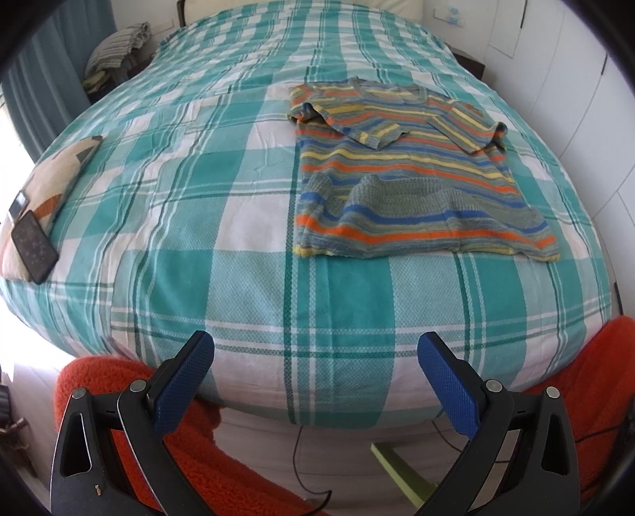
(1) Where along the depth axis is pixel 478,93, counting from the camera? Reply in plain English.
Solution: Seen from the camera, pixel 478,93 lies at a depth of 0.46 meters.
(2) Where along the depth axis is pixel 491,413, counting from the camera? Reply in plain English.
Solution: Seen from the camera, pixel 491,413 lies at a depth of 0.05 meters.
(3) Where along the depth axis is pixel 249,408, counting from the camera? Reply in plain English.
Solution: Seen from the camera, pixel 249,408 lies at a depth of 0.23 meters.
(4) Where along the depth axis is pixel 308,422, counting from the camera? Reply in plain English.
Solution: Seen from the camera, pixel 308,422 lies at a depth of 0.24 meters.
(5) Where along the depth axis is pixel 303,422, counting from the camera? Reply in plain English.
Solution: Seen from the camera, pixel 303,422 lies at a depth of 0.24 meters.
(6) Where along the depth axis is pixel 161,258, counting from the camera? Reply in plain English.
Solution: Seen from the camera, pixel 161,258 lies at a depth of 0.24 meters.
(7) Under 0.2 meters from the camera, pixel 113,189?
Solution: no
